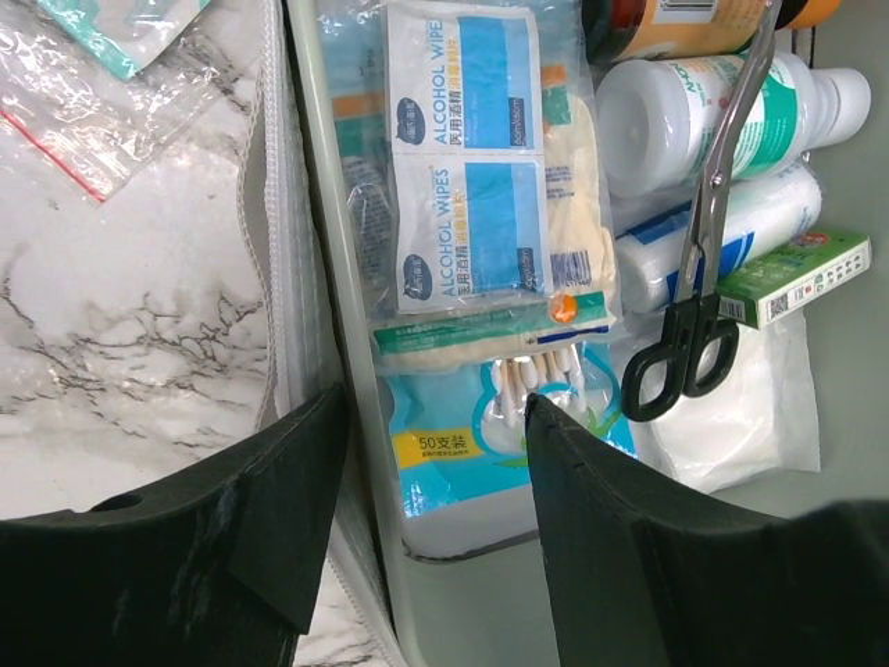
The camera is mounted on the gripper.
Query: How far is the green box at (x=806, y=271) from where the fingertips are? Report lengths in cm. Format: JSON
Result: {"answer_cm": 15.4}
